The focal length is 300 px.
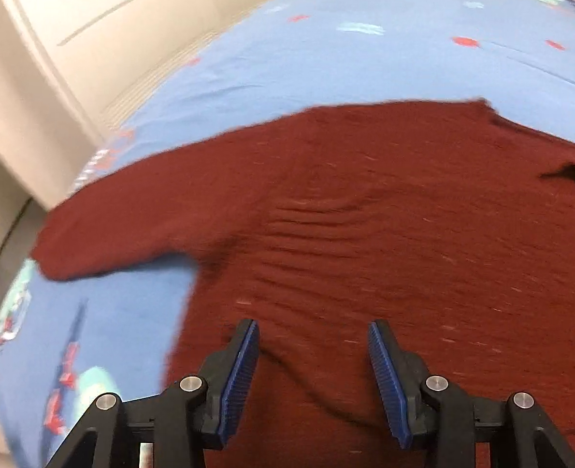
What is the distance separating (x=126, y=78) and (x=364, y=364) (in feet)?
3.260

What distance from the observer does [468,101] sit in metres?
0.220

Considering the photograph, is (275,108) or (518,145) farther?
(275,108)

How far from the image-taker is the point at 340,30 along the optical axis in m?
0.430

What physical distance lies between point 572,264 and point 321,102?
262mm

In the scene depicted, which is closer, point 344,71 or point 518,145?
point 518,145

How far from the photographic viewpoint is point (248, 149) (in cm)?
25.9

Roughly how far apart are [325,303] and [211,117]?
0.274 m

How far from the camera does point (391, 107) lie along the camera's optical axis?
240 mm

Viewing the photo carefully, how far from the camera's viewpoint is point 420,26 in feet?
1.266

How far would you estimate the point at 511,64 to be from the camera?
273 mm

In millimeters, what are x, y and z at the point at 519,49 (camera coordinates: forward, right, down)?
(297, 355, -303)

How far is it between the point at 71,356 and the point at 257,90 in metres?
0.364

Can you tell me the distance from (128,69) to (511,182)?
1004mm

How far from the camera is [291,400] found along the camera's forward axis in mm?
133

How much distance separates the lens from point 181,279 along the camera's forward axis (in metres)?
0.219

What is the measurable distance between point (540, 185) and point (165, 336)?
29.3cm

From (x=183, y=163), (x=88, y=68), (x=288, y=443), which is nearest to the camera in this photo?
(x=288, y=443)

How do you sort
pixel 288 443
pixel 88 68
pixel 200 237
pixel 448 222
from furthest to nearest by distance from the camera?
pixel 88 68 → pixel 200 237 → pixel 448 222 → pixel 288 443

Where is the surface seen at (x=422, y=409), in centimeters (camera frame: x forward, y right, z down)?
(6.5, 3.5, 4.7)

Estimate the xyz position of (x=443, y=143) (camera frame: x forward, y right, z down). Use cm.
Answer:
(19.8, 11.7, -7.0)

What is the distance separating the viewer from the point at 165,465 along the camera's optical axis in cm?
4.7

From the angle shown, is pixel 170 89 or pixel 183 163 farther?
pixel 170 89
